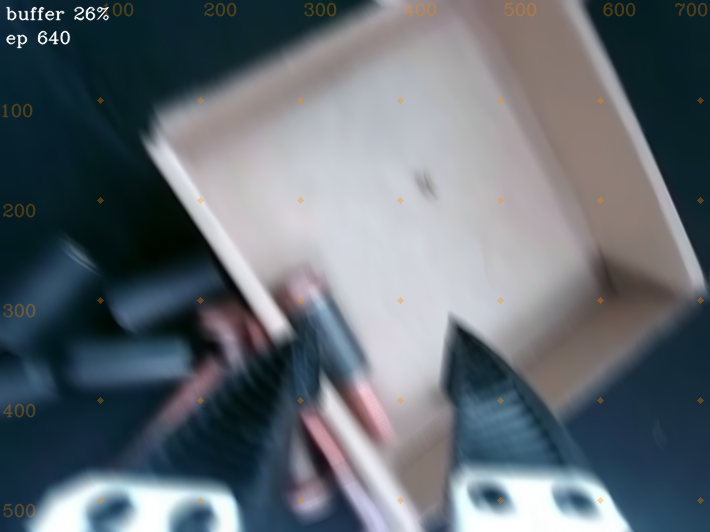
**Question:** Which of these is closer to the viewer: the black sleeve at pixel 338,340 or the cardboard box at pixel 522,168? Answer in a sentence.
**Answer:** The black sleeve is closer to the camera.

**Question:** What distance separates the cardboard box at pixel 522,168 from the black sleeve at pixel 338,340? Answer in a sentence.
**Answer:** My estimate is 4.8 inches.

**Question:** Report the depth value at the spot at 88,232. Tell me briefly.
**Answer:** Maybe 7.2 inches.

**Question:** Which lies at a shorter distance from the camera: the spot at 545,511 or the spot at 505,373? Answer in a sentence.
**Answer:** The spot at 545,511 is closer.

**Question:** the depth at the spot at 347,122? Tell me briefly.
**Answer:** Estimated at 8.3 inches.

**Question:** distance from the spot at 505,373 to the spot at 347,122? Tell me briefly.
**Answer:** roughly 5.3 inches

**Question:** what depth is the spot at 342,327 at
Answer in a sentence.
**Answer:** The depth is 7.9 inches.

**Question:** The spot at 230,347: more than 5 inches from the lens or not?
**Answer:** yep

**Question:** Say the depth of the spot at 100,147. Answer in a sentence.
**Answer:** That's 7.3 inches.

